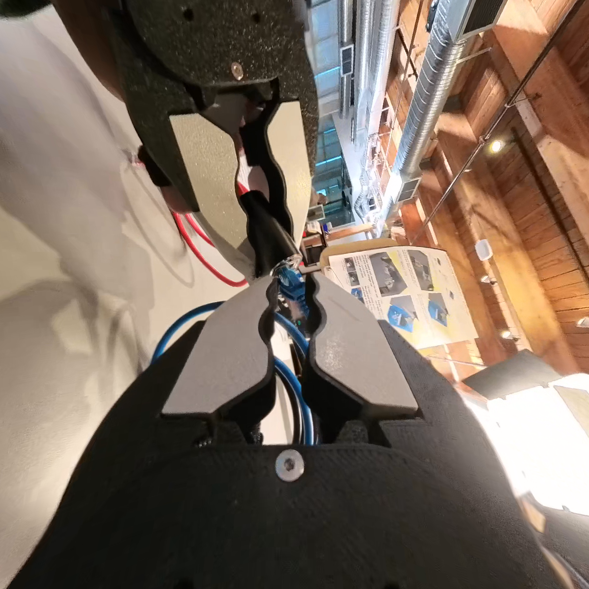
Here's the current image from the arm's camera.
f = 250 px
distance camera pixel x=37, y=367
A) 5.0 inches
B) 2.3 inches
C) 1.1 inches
A) 5.0 inches
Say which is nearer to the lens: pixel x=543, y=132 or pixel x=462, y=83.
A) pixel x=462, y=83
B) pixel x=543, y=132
B) pixel x=543, y=132
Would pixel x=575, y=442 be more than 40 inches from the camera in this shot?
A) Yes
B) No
B) No
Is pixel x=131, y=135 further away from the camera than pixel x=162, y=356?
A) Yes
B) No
A) Yes
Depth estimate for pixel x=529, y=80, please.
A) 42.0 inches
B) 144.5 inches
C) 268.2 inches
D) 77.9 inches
D) 77.9 inches
